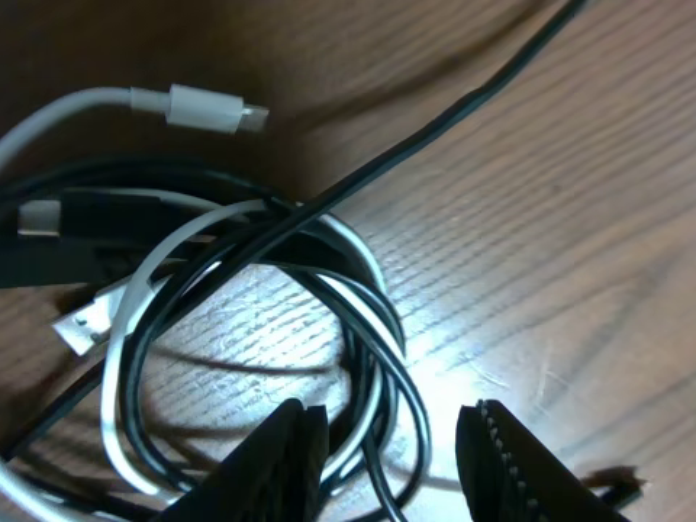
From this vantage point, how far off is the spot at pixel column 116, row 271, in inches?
around 5in
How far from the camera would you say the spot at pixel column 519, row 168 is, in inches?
around 6in
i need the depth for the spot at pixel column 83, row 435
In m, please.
around 0.15m
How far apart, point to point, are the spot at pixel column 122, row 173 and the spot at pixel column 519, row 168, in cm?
around 12cm
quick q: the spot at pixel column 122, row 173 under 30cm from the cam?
yes
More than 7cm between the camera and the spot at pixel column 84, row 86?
yes
